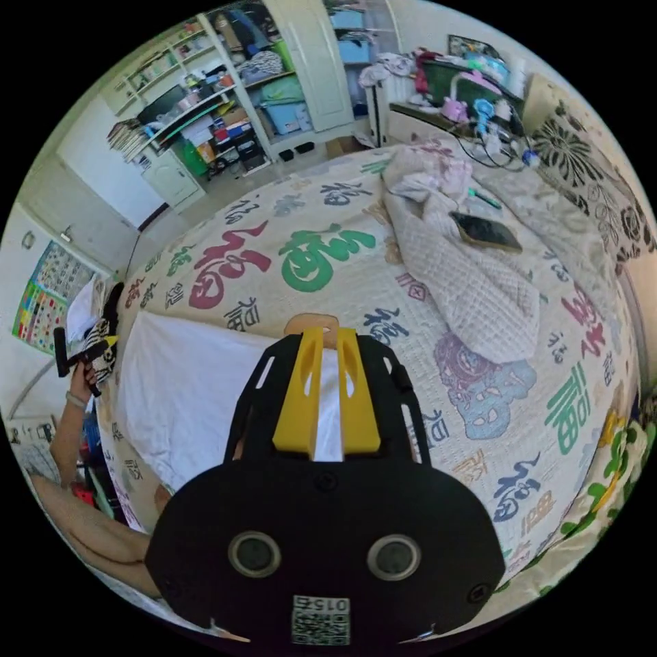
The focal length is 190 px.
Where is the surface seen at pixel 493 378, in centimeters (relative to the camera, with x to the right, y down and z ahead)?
(22.4, 6.3, 20.1)

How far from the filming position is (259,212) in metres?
0.374

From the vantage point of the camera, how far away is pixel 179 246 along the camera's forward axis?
40.9 cm

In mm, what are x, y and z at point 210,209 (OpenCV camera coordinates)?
(-948, -974, 1172)

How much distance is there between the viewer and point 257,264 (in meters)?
0.314

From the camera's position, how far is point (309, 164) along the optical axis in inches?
43.36

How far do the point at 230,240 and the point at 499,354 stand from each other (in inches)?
20.30

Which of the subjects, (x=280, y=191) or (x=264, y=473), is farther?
(x=280, y=191)

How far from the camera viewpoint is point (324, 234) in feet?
0.996

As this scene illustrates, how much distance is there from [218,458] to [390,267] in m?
0.386

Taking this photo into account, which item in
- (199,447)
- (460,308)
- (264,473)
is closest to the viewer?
(264,473)

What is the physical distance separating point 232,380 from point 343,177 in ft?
1.578

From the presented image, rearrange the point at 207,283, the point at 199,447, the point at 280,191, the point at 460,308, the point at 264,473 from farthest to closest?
the point at 280,191
the point at 207,283
the point at 199,447
the point at 460,308
the point at 264,473

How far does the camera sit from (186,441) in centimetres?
23.5

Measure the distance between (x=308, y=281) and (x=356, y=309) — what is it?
3.42 inches

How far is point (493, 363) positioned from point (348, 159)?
55.8cm

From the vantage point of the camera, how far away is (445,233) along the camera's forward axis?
0.802 feet

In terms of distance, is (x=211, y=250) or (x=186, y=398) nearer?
(x=186, y=398)

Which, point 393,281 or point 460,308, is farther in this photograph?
point 393,281

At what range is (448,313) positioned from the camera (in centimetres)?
20.4

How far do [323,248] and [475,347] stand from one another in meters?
0.262

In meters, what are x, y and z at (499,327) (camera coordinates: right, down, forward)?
(0.200, -0.006, 0.173)

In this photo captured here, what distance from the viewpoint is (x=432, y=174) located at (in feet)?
0.808
